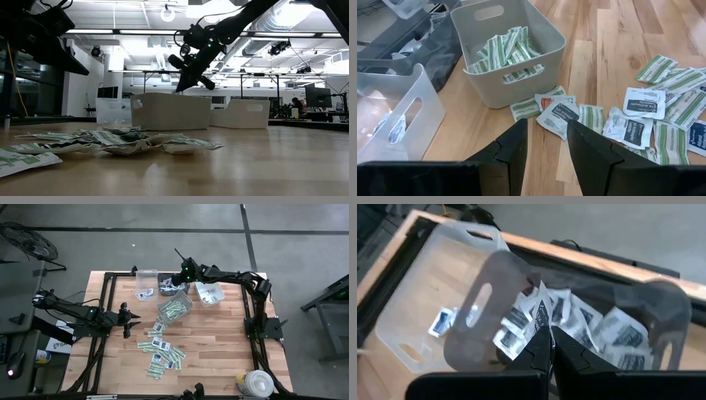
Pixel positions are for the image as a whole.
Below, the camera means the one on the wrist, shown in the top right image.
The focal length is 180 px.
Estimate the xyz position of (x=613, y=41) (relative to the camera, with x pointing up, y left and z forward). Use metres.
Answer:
(0.116, -0.162, 0.352)

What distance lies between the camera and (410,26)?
1.251 feet

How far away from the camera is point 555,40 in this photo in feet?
0.850

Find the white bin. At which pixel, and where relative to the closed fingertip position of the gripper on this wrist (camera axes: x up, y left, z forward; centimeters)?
(510,49), offset (10.5, 4.8, 18.6)

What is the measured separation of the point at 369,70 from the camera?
0.249 metres

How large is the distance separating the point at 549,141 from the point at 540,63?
0.100 meters

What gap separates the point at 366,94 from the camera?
300mm

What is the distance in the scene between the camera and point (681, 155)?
0.203 metres

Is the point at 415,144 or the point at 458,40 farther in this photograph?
the point at 458,40

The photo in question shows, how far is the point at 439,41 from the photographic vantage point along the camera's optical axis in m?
0.296

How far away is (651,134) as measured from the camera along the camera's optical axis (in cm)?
22.2

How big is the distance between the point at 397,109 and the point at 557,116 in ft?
0.614

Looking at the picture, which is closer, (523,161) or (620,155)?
(620,155)

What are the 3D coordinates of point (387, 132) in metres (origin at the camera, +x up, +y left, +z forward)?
(-0.033, 0.147, 0.177)

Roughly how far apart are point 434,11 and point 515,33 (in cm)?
21.3

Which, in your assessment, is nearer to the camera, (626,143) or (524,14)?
(626,143)

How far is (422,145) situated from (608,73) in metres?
0.300

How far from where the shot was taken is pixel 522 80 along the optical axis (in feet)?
0.770
